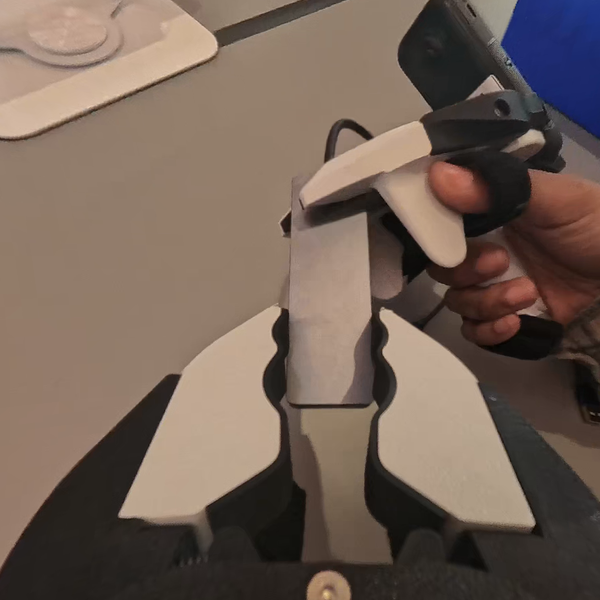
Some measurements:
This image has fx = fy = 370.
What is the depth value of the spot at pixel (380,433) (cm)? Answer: About 7.4cm
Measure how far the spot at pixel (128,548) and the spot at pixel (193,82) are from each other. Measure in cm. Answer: About 40.9cm
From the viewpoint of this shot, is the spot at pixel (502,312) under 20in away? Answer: Yes
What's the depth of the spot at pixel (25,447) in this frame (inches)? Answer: About 8.7in
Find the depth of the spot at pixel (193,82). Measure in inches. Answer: About 15.1in
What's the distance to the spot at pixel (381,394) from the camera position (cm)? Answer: About 9.9cm
